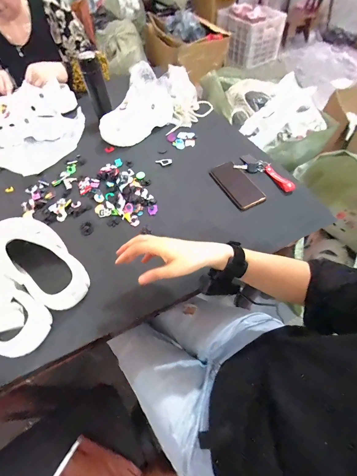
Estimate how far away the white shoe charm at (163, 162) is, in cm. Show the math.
Endpoints: (156, 163), (172, 159)
Real size ≈ 4.7 cm
Apparent size = √((172 − 156)² + (163 − 159)²) = 16 px
Focal length ≈ 230 px
Depth = focal length × real size ÷ apparent size = 230 × 4.7 ÷ 16 = 67.6 cm
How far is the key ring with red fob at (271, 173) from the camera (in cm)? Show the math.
Endpoints: (240, 159), (295, 186)
Real size ≈ 16.1 cm
Apparent size = √((295 − 240)² + (186 − 159)²) = 61 px
Depth = focal length × real size ÷ apparent size = 230 × 16.1 ÷ 61 = 60.7 cm
